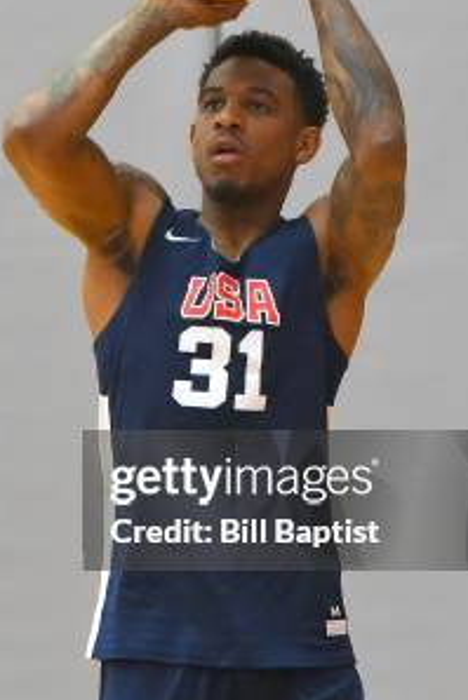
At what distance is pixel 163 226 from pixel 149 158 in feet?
10.3

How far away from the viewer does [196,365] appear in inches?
308

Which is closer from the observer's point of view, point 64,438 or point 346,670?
point 346,670

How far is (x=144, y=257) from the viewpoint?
8.04m

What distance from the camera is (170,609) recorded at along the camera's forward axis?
7701mm

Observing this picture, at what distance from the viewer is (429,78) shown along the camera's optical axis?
11.1 m

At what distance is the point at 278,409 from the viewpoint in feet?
25.7

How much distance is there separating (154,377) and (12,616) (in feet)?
11.6

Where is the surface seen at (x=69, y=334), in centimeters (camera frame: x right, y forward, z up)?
(-41, 1133, 4)

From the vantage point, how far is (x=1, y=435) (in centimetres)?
1133

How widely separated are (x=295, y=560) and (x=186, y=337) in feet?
1.44

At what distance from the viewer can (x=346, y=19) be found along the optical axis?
7735 mm

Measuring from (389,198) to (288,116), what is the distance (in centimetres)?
45

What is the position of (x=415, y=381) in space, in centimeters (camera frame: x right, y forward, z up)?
(44, 1110, -8)

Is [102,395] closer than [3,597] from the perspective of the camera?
Yes

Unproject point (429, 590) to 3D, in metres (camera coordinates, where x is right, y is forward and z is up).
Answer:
(0.48, 11.08, -0.59)

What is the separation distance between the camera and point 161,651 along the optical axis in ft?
25.1

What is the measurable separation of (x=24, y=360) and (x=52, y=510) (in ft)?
1.27

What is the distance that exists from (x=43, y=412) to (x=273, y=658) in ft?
12.3

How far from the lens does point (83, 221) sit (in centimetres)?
797
